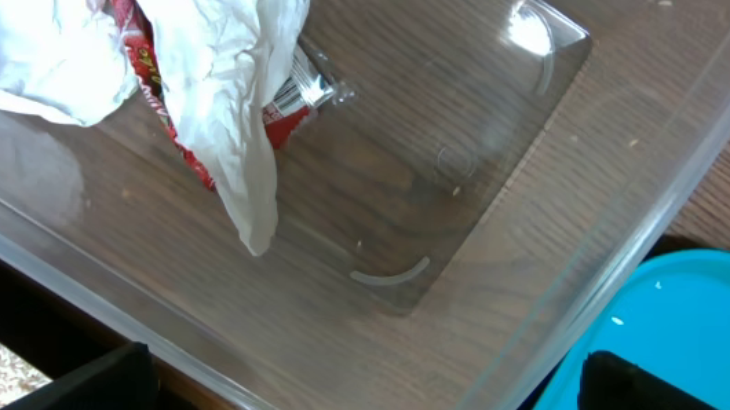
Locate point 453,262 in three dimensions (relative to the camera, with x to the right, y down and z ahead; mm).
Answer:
(43, 28, 217)

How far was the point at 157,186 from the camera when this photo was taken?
223 mm

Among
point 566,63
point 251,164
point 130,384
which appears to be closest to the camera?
point 130,384

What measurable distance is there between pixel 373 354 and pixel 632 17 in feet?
0.653

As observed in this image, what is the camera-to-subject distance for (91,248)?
230 millimetres

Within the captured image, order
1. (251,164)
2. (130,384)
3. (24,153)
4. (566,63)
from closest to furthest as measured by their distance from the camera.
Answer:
(130,384)
(251,164)
(566,63)
(24,153)

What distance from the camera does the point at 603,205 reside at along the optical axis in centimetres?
20.9

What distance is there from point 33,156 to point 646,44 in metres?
0.298

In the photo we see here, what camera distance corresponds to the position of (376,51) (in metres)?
0.206

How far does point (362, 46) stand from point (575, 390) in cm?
19.9

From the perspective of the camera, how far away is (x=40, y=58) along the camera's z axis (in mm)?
195

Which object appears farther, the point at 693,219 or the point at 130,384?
the point at 693,219

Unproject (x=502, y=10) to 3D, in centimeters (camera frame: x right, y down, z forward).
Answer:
(6.1, -8.7, 20.0)

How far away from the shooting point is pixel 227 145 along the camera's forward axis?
0.164 meters

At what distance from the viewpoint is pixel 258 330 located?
0.230 meters

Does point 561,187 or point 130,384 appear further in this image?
point 561,187

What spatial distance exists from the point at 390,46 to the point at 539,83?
2.75 inches

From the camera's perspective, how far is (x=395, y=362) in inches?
8.93

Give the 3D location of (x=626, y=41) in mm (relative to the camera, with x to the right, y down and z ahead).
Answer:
(117, -73, 198)

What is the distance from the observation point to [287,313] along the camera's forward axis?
0.227 meters

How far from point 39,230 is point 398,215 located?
0.608ft
